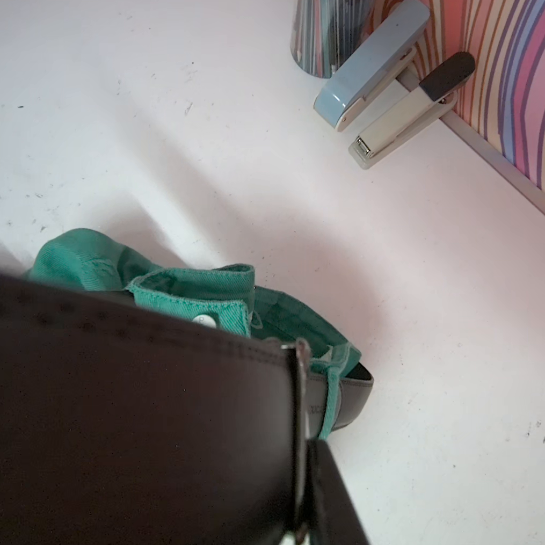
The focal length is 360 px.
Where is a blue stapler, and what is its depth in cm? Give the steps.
Position in the image: (385, 55)
Opposite edges: (324, 118), (427, 8)
Span in the image = sqrt((427 - 324)^2 + (118 - 8)^2) = 151 px
True span ≈ 15.8 cm
Distance from the camera = focal length * true span / span in the image = 360 * 15.8 / 151 = 37.7 cm
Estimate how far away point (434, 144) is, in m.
0.432
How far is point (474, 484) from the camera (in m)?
0.349
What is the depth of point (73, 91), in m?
0.419
